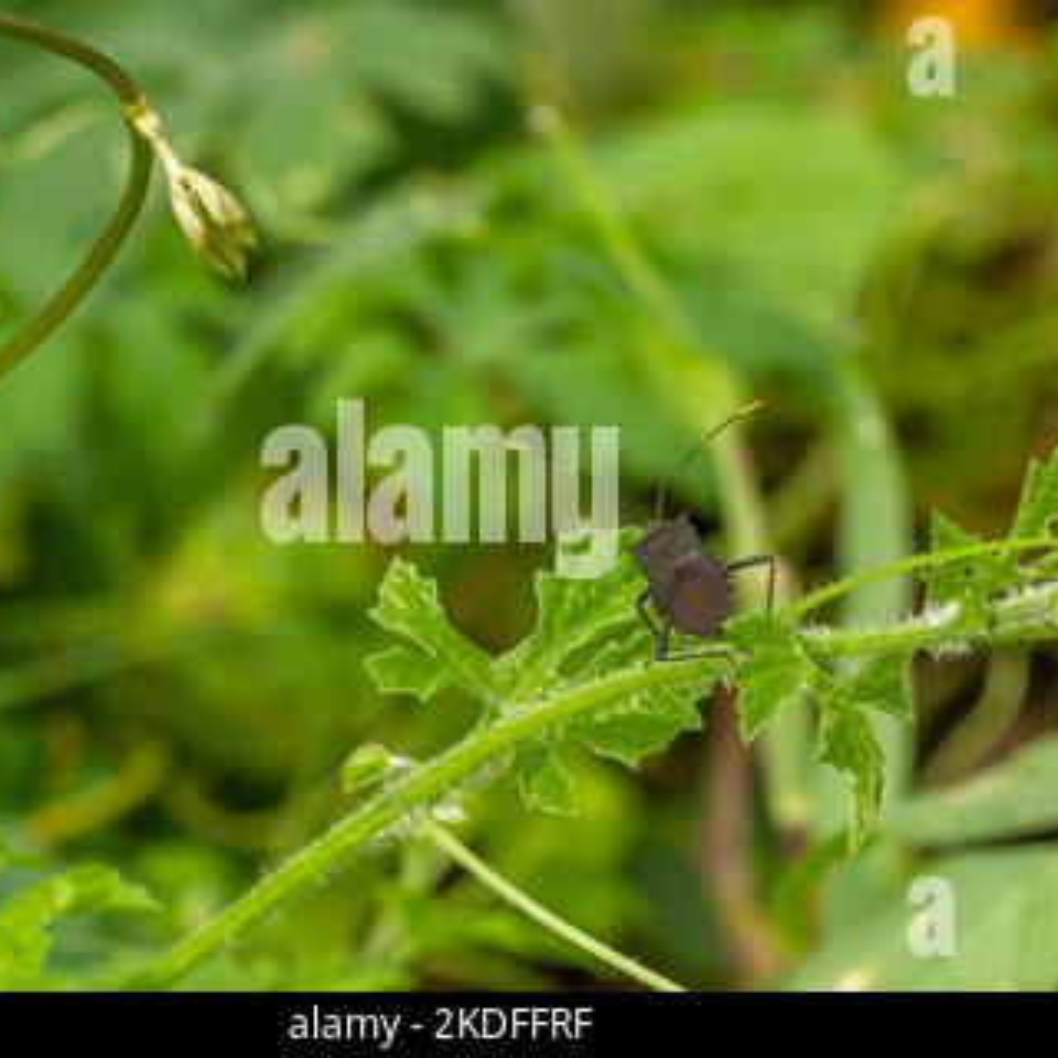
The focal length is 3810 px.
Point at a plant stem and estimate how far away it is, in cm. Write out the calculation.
Pixel: (547, 719)
Edge pixels: (130, 986), (1053, 540)
Span in pixels = √((1053 - 130)² + (986 - 540)²) = 1025 px
Real span ≈ 11.9 cm
Depth = focal length · real span / span in pixels = 3810 · 11.9 / 1025 = 44.2 cm
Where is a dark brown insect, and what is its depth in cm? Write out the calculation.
Pixel: (689, 570)
Edge pixels: (676, 659), (709, 431)
Span in pixels = √((709 - 676)² + (659 - 431)²) = 230 px
Real span ≈ 2.6 cm
Depth = focal length · real span / span in pixels = 3810 · 2.6 / 230 = 43.1 cm
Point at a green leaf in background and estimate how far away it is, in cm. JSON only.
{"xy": [986, 930], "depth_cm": 53.0}
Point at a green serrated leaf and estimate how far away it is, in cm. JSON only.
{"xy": [31, 924], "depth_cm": 47.0}
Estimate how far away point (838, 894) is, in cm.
60.5
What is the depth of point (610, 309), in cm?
74.4
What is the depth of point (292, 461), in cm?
79.3
